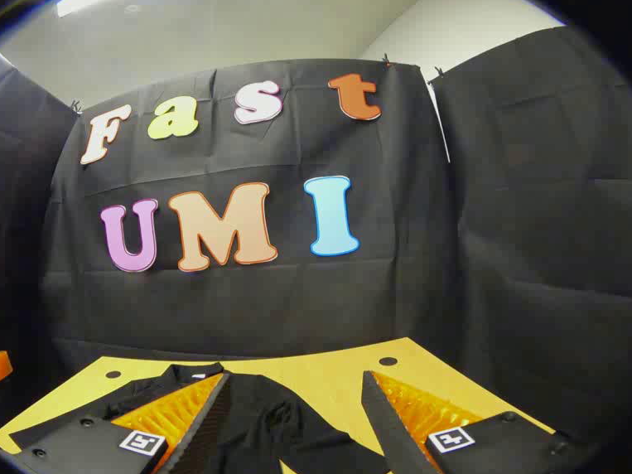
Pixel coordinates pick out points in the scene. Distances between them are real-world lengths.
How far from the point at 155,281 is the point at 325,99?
100.0 centimetres

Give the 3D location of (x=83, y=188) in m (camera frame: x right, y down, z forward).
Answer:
(-0.944, -0.283, 0.810)

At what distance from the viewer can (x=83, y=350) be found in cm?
73.8

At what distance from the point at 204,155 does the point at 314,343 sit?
2.807 feet

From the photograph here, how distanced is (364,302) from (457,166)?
27.13 inches

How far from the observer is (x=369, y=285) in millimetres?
883

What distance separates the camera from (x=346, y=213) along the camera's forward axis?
91.3 cm

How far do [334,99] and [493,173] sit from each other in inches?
25.96

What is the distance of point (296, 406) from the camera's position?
18.15 inches

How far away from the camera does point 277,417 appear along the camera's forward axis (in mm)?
424

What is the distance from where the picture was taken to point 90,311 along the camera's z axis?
0.77m

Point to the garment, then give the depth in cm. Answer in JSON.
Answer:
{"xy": [263, 440], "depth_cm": 34.5}

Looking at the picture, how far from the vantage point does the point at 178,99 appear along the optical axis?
2.946 ft

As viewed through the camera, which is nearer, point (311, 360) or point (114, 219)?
point (311, 360)

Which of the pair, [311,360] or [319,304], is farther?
[319,304]

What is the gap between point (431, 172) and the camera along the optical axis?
3.072 ft

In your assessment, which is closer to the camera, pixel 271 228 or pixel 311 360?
pixel 311 360

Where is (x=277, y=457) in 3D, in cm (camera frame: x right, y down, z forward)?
(-5.3, 40.2, 30.1)
